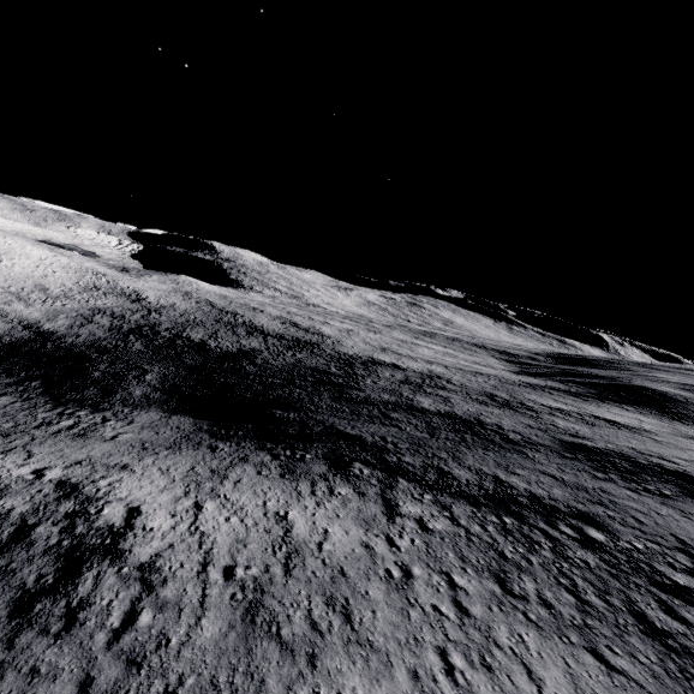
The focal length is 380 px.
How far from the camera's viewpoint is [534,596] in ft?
46.6

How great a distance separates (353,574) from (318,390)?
33.6 metres

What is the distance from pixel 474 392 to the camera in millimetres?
56462

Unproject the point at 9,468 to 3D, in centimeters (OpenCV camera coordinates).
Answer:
(-1874, 681, 2040)

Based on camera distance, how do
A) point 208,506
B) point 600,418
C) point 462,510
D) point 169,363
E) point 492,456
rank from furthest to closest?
point 169,363
point 600,418
point 492,456
point 462,510
point 208,506

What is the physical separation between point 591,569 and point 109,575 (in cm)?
1875

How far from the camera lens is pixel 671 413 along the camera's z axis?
61016 mm

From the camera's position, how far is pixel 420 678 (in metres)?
9.95

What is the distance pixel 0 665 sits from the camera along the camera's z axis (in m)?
8.53

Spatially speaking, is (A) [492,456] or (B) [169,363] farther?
(B) [169,363]

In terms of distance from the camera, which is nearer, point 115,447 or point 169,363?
point 115,447

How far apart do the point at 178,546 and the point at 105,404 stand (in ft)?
98.7

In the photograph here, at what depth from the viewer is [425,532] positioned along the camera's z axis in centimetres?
1779

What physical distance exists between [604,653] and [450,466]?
15362mm

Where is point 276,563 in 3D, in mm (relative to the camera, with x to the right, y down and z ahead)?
(-2641, 8127, 14044)

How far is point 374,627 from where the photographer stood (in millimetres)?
11479

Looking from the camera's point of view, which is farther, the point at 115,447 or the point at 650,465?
the point at 650,465

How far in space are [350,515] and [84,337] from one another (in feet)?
200

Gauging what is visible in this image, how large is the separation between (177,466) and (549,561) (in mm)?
20407

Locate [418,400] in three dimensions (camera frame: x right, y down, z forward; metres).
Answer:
(8.59, 6.64, 46.88)

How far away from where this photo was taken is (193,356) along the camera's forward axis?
6001 cm

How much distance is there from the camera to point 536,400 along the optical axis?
5672 centimetres

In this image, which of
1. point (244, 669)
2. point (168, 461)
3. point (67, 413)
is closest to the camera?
point (244, 669)
